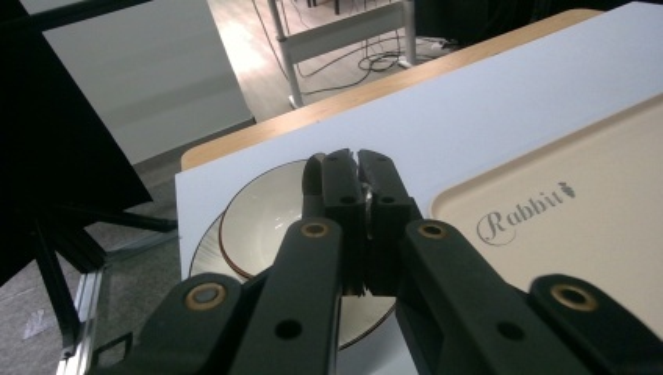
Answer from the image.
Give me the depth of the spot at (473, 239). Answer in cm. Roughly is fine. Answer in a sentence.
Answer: Along the camera's viewing axis, the spot at (473, 239) is 27 cm out.
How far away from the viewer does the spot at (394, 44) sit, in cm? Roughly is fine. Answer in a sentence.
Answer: The camera sees the spot at (394, 44) at a depth of 247 cm.
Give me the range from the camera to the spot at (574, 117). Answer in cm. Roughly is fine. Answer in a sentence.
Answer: Looking through the camera, the spot at (574, 117) is about 37 cm away.
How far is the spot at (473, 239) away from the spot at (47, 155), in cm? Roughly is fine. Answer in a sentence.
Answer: Measured in 3D, the distance from the spot at (473, 239) to the spot at (47, 155) is 126 cm.
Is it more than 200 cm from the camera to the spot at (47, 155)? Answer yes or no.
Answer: no
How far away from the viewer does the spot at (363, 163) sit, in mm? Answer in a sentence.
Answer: Looking through the camera, the spot at (363, 163) is about 119 mm away.
